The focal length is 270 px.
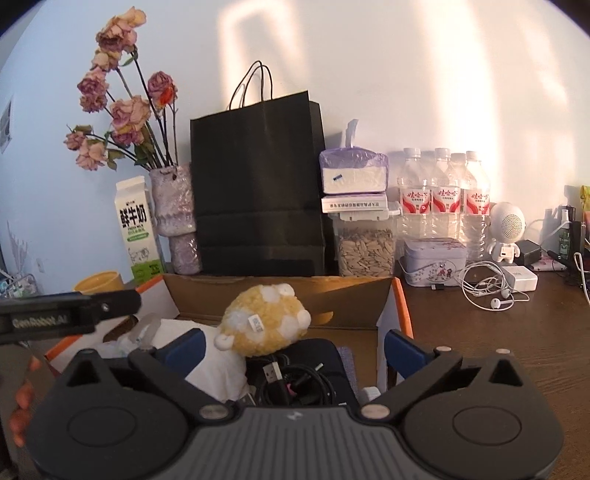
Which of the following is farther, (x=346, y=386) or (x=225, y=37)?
(x=225, y=37)

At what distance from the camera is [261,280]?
33.5 centimetres

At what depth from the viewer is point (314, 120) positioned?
41.0cm

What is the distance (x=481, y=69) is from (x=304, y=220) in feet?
1.65

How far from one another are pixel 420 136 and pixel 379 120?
8.6cm

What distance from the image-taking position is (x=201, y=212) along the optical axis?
0.52 metres

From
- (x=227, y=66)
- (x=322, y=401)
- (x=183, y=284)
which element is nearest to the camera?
(x=322, y=401)

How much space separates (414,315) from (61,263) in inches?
56.51

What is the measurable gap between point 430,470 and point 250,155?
0.49 metres

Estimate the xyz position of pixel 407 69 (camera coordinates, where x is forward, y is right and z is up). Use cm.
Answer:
(40.8, 22.1, 38.9)

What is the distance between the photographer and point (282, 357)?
0.22 meters

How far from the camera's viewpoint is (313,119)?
0.41 meters

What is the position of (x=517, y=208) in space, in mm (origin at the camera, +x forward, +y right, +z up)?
(393, 431, 113)

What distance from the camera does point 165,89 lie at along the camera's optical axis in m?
0.33

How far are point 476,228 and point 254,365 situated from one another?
18.59 inches

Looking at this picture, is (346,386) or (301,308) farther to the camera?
(301,308)

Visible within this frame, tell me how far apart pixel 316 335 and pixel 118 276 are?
1.083 ft

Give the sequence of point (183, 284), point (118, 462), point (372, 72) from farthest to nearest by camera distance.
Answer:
point (372, 72) > point (183, 284) > point (118, 462)

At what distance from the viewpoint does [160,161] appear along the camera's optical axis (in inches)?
19.86

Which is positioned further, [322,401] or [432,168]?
[432,168]

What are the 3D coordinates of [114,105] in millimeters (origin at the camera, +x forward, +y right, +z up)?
(363, -339, 301)

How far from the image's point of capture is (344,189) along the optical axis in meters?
0.40

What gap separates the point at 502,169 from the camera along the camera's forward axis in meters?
0.42
